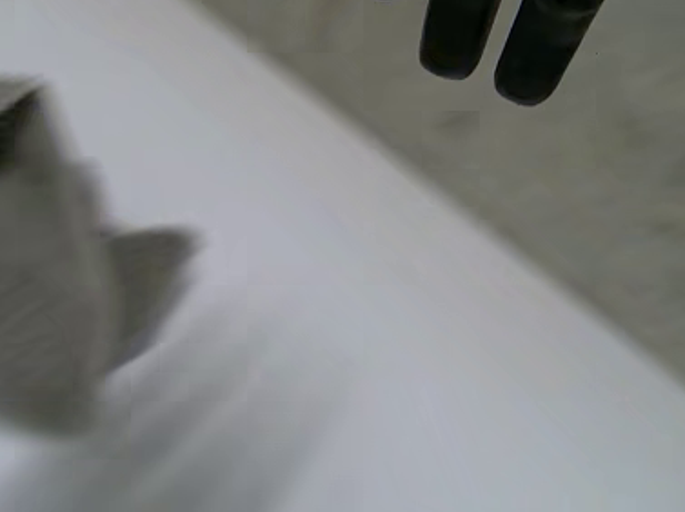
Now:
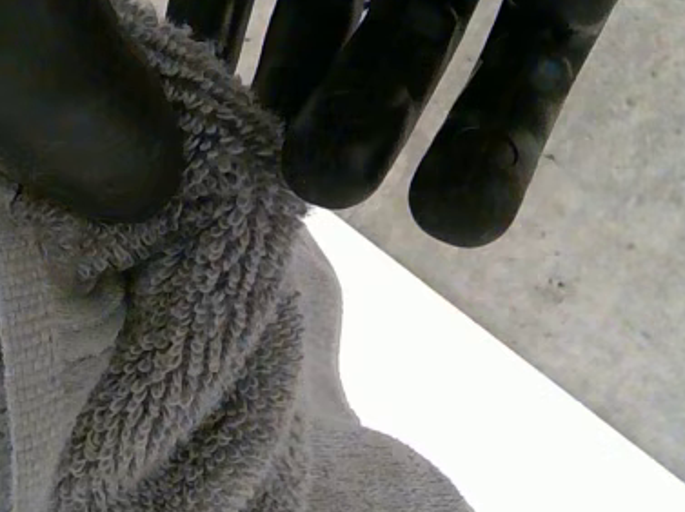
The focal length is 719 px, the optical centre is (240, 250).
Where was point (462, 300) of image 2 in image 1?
[379, 132]
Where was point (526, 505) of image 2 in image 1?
[405, 325]
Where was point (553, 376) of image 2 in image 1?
[460, 202]
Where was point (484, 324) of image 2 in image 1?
[399, 154]
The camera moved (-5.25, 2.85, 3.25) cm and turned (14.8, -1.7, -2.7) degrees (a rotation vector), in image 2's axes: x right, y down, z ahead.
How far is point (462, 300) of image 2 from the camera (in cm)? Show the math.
Same point in image 1: (379, 132)
Lens distortion: small
With the camera's turn undone = (379, 132) rotated by (-14.8, 1.7, 2.7) degrees = (401, 326)
Shift in x = 401 - 462 = -61 px
Pixels from centre = 401 - 240 = 161 px
Depth = (focal length * move right - pixels from centre * move ahead) / shift = (719 * (-5.25) - 161 * 3.25) / (-61) = (-3774.75 - 523.25) / (-61) = -4298 / (-61) = 70.5 cm
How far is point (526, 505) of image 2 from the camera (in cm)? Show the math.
Same point in image 1: (405, 325)
Lens distortion: small
With the camera's turn undone = (405, 325) rotated by (-14.8, 1.7, 2.7) degrees = (431, 533)
Shift in x = 431 - 526 = -95 px
Pixels from centre = 431 - 240 = 191 px
Depth = (focal length * move right - pixels from centre * move ahead) / shift = (719 * (-5.25) - 191 * 3.25) / (-95) = (-3774.75 - 620.75) / (-95) = -4395.5 / (-95) = 46.3 cm
